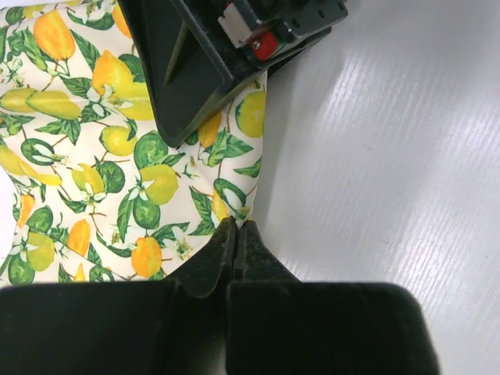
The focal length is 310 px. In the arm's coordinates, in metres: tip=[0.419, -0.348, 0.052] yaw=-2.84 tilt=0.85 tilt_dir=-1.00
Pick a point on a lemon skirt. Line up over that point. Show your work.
Lemon skirt: at (113, 205)
Spot straight below the gripper: (257, 215)
Offset right in the picture: about -0.083 m
Offset up in the picture: about 0.007 m
Picture right, in the arm's axes = (cos(yaw), sin(yaw)) = (cos(-2.84), sin(-2.84)) = (-0.955, -0.297)
Picture up, in the arm's axes = (-sin(yaw), cos(yaw)) = (0.297, -0.955)
Move = offset right * picture right + offset up * picture up = -0.083 * (-0.955, -0.297) + 0.007 * (0.297, -0.955) = (0.081, 0.018) m
Goal = tip + move = (0.419, -0.348) + (0.081, 0.018) = (0.500, -0.330) m
Length of the move = sqrt(0.081^2 + 0.018^2) = 0.083 m
Lined up already (within 0.02 m)? 0.083 >= 0.02, so no
